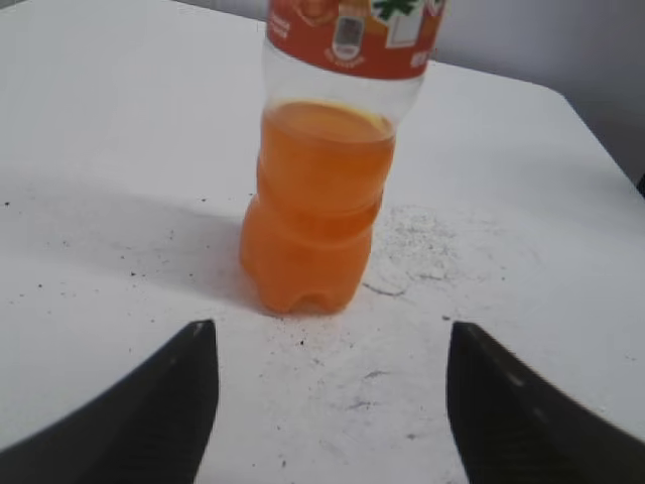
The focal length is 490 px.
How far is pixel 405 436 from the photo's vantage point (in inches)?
7.46

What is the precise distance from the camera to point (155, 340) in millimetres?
204

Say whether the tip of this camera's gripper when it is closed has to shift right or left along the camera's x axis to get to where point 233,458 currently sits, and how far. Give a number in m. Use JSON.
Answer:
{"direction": "left", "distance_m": 0.033}

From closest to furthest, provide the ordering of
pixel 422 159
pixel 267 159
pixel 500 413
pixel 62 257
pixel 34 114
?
1. pixel 500 413
2. pixel 267 159
3. pixel 62 257
4. pixel 34 114
5. pixel 422 159

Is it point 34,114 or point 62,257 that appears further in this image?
point 34,114

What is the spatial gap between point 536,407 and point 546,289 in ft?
0.72

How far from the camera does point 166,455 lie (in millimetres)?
87

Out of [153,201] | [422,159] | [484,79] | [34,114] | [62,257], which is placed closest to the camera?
[62,257]

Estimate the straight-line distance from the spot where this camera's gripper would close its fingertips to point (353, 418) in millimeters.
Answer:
83

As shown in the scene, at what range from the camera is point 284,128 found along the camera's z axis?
18.0 cm

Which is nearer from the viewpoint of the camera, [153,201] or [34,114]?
[153,201]

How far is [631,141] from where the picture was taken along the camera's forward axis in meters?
0.64

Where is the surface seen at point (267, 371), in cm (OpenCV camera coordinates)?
(-2.2, 5.9, 20.1)

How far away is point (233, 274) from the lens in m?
0.24

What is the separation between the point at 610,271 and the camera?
12.07 inches

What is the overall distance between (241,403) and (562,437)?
137 mm

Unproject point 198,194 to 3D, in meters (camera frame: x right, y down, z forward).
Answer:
(-0.073, -0.019, 0.292)

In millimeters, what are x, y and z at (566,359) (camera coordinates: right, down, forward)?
(117, 64, 239)

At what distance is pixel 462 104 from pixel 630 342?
0.30 m

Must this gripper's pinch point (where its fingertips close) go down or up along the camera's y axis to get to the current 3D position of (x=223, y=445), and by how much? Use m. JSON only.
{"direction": "down", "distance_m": 0.045}

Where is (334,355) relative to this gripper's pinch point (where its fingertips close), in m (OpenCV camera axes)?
(0.003, 0.024, 0.094)

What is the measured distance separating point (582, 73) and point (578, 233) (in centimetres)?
35.9

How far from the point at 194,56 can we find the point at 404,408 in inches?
15.28

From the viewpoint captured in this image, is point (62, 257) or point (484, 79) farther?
point (484, 79)

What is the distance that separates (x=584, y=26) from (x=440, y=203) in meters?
0.39

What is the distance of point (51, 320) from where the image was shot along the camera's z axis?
0.20 m

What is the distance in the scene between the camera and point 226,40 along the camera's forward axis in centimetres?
52.4
